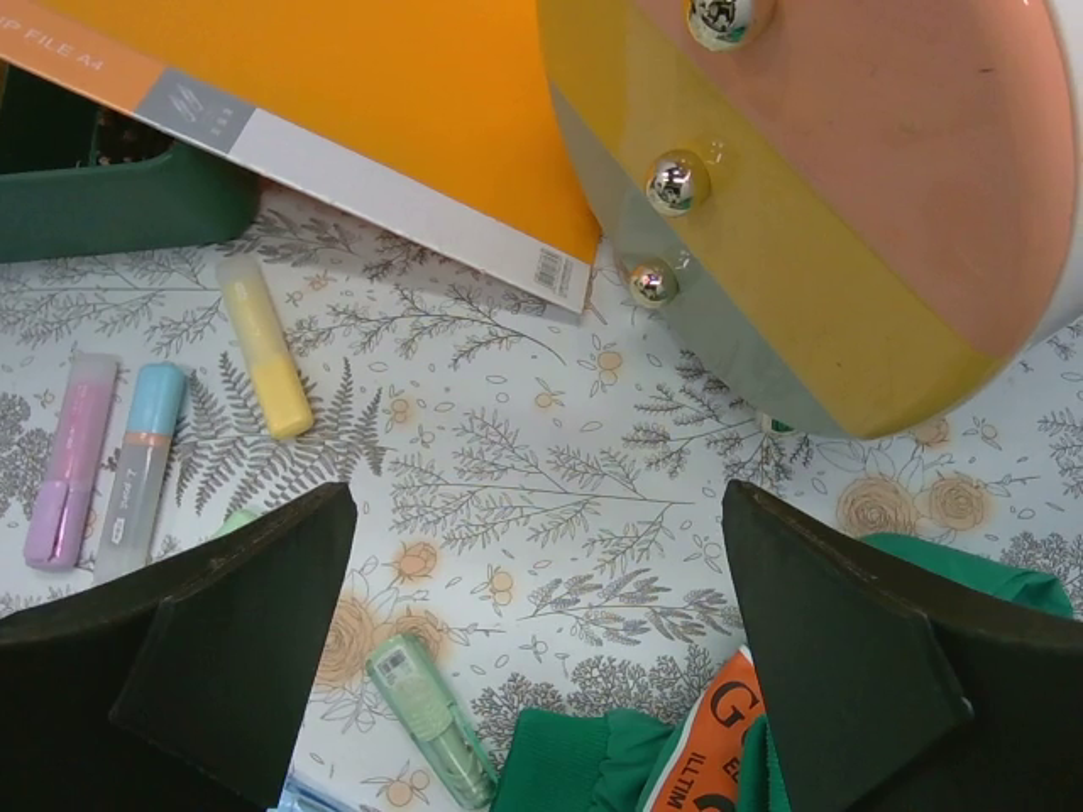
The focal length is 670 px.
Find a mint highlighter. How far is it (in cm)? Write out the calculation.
Pixel: (432, 719)
Edges: (414, 739), (461, 709)
Apparent size = sqrt((461 - 414)^2 + (739 - 709)^2) = 56 px
Real size: about 2.5 cm
Depth = focal length * real size / apparent size = 670 * 2.5 / 56 = 29.9 cm
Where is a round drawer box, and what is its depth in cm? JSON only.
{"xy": [846, 222], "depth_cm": 18.6}
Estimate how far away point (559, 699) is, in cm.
31.5
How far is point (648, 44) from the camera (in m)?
0.22
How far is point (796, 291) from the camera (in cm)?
22.6
